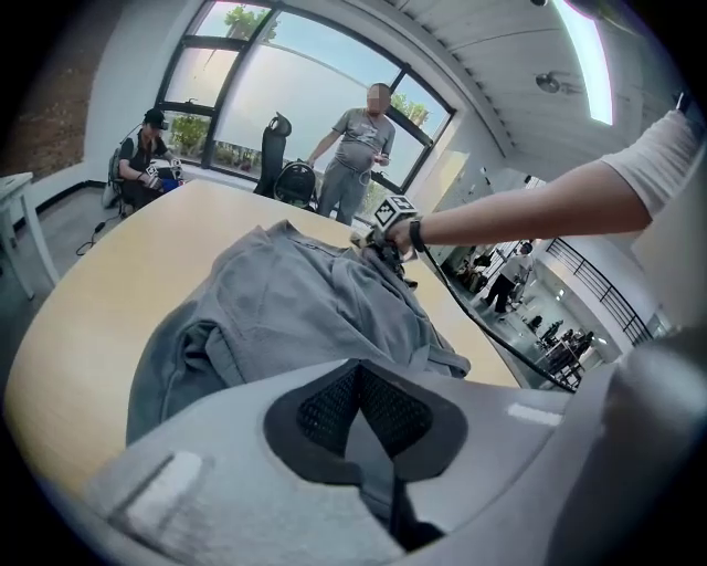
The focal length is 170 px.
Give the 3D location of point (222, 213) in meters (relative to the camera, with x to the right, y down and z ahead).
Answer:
(-0.307, -0.151, 0.310)

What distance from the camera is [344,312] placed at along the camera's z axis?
10.13 inches

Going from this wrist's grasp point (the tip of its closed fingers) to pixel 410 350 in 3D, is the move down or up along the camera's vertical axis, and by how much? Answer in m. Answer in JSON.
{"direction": "down", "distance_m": 0.065}

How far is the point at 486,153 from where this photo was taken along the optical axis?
173.8 cm

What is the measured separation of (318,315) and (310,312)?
1.2cm

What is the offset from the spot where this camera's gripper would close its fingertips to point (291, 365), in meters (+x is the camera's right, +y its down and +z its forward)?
(-0.076, 0.038, 0.049)

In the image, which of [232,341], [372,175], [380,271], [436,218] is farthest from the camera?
[372,175]

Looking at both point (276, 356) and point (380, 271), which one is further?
point (380, 271)

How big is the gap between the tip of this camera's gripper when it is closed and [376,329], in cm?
13.9

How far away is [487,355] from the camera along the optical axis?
0.415m

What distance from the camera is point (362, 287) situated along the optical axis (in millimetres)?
317

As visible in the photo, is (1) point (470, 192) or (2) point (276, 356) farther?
(1) point (470, 192)

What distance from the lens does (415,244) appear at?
1.129ft

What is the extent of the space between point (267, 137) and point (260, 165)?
3.003 ft

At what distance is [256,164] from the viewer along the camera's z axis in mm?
1562

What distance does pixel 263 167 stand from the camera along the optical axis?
3.337ft

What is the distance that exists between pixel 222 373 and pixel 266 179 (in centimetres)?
142.2

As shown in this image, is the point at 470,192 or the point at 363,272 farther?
the point at 470,192

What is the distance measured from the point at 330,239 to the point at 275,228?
0.585 feet

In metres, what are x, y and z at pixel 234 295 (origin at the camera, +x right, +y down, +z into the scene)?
(-0.144, 0.020, 0.174)

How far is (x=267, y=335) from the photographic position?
0.558ft

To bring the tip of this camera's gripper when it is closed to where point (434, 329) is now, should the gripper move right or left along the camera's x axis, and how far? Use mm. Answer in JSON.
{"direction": "right", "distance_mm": 161}

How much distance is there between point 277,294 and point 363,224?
2.235m

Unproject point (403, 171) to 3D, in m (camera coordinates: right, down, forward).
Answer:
(0.679, -1.514, 2.065)

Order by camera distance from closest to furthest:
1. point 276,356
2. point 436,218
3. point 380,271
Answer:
point 276,356, point 436,218, point 380,271

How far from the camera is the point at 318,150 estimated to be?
46.72 inches

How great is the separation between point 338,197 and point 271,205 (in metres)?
1.087
